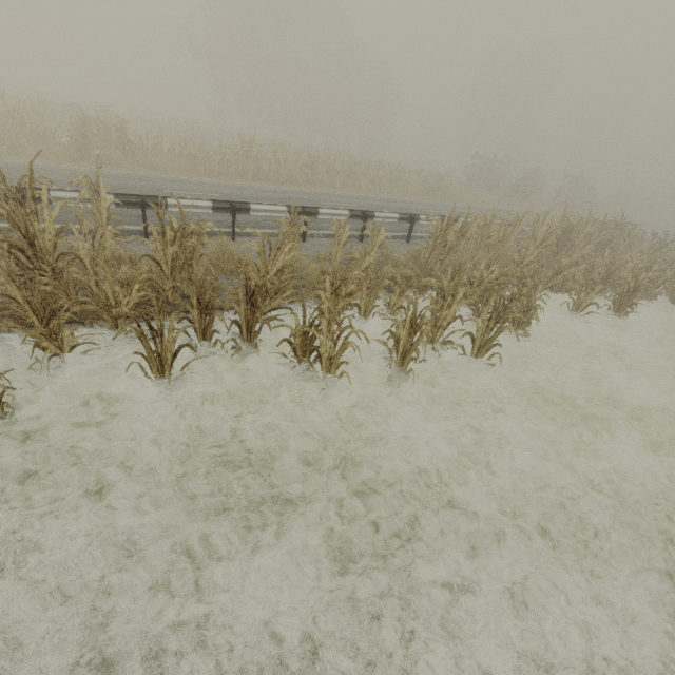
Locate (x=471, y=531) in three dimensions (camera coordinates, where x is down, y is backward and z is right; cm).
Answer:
(226, -395, 157)

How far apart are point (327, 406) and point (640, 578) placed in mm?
4213

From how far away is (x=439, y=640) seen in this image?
9.87 feet

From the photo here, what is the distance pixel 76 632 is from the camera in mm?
2654

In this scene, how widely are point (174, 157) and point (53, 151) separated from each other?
4.98 m

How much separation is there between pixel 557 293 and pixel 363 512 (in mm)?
9816

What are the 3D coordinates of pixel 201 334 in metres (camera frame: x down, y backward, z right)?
(-0.04, -5.19, -2.08)

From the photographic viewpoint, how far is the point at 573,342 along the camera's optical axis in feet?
29.7

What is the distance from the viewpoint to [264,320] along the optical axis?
603 centimetres

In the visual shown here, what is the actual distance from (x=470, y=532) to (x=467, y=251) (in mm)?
9279

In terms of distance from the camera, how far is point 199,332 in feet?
16.8

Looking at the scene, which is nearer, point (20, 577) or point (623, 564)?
point (20, 577)

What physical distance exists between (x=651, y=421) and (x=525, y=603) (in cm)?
530

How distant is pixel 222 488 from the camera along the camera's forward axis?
3861 mm

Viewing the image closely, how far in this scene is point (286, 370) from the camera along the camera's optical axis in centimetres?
589

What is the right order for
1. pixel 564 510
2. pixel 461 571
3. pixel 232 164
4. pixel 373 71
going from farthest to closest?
pixel 373 71 > pixel 232 164 > pixel 564 510 > pixel 461 571

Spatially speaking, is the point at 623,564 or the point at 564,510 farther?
the point at 564,510

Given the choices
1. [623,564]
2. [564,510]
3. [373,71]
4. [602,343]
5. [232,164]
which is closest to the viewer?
[623,564]

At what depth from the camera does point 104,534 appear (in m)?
3.27

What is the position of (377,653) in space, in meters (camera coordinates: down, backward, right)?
(2.68, -2.86, 0.34)

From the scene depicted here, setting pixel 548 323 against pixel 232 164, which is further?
pixel 232 164

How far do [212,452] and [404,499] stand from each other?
8.05ft

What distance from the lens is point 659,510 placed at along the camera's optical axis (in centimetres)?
468
